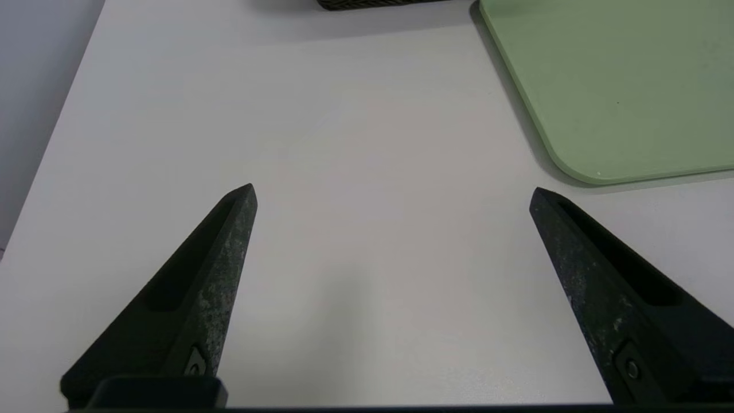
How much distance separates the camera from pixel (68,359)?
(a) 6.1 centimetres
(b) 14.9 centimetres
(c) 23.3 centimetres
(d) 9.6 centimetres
c
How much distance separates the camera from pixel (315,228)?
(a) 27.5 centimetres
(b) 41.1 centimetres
a
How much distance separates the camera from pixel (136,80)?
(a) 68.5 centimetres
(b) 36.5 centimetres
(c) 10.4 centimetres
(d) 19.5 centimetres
b
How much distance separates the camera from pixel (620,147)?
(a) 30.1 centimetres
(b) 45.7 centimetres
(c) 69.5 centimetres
a
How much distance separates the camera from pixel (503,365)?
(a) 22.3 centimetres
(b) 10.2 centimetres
a
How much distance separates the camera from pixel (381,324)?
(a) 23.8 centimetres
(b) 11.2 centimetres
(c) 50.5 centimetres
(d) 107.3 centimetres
a
